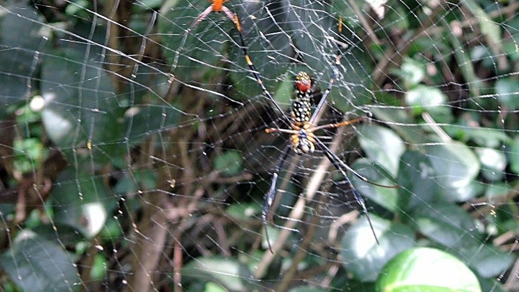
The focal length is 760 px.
### What depth would a depth sensor at the camera report for the large glossy leaf at x=426, y=281?
approximately 0.390 m

